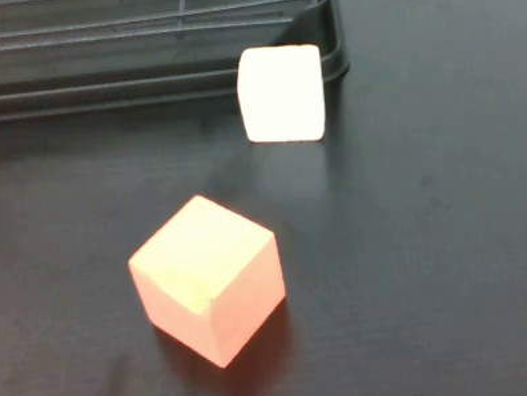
The true width of the orange cube is 2 inches.
In terms of distance to the camera, between the white block @ column 281, row 87 and the orange cube the larger belongs to the white block.
Going straight from the orange cube @ column 206, row 274 to the white block @ column 281, row 87 covers 4 inches.
